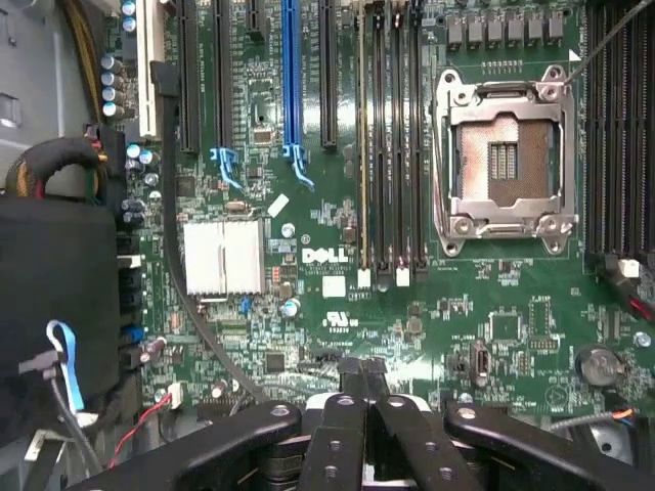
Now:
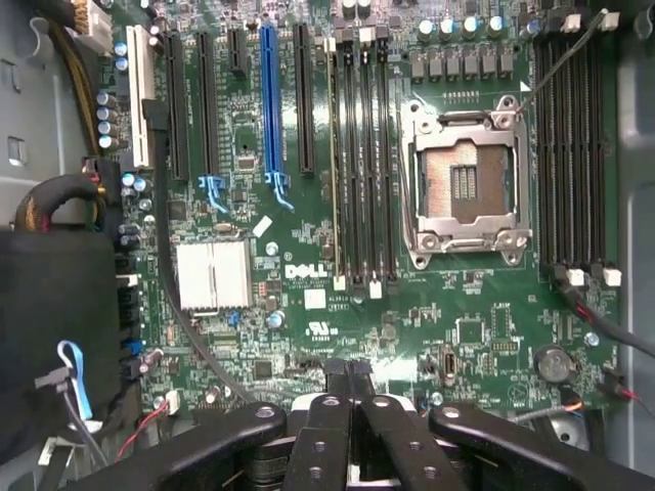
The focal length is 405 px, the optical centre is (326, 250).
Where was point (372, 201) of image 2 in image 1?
[400, 179]
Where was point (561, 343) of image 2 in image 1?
[607, 342]
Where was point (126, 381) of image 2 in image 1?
[125, 370]
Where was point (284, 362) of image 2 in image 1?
[297, 355]
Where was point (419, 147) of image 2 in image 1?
[454, 121]
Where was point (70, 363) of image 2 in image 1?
[60, 346]
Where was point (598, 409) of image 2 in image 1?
[645, 418]
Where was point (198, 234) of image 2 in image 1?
[207, 213]
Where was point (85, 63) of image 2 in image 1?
[89, 21]
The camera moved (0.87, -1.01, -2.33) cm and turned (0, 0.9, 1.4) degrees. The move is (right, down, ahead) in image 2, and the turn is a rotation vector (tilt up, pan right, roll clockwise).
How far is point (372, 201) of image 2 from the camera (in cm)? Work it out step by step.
Match in image 1: (400, 179)
Lens distortion: small
Without the rotation = (400, 179) rotated by (0, -0.9, -1.4) degrees = (392, 177)
Shift in y = 177 - 201 = -24 px
Pixels from centre = 177 - 250 = -73 px
Depth = (focal length × move down - pixels from centre × move ahead) / shift = (405 × (-1.01) - (-73) × (-2.33)) / (-24) = (-409.05 - 170.09) / (-24) = -579.14 / (-24) = 24.1 cm
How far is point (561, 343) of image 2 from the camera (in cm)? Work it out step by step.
Match in image 1: (607, 342)
Lens distortion: small
Without the rotation = (607, 342) rotated by (0, -0.9, -1.4) degrees = (600, 334)
Shift in x = 600 - 561 = 39 px
Pixels from centre = 600 - 326 = 274 px
Depth = (focal length × move right - pixels from centre × move ahead) / shift = (405 × 0.87 - 274 × (-2.33)) / 39 = (352.35 - (-638.42)) / 39 = 990.77 / 39 = 25.4 cm
